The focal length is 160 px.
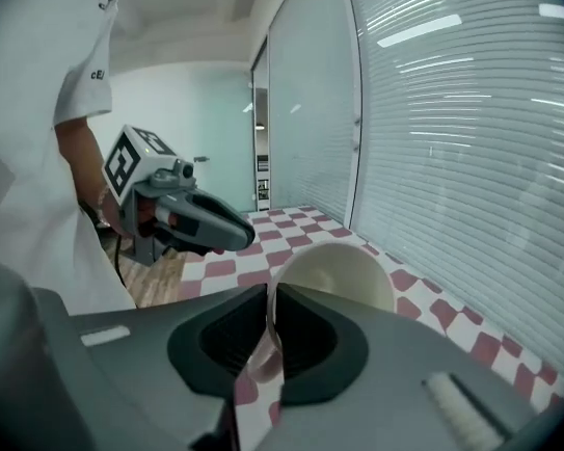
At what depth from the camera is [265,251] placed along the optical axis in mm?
488

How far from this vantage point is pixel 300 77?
29.06 inches

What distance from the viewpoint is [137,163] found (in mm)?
113

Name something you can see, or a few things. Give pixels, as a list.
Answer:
- cup (348, 271)

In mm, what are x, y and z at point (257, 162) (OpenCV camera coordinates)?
(-428, -1083, 2559)

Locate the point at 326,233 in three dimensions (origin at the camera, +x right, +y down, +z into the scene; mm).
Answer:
(166, 30, 581)

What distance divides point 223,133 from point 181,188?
2561mm

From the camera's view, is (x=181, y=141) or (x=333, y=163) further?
(x=181, y=141)

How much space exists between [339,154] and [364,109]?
211mm

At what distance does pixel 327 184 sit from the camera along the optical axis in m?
0.740

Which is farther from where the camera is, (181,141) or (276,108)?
(181,141)

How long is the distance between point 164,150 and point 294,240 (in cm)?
45.7

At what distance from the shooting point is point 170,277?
1.410 m

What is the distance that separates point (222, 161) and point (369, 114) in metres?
2.382

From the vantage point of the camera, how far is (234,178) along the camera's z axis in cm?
251.7

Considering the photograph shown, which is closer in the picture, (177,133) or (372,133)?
(372,133)

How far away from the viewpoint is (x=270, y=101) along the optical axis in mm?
1297

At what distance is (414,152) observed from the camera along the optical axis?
33.3 centimetres
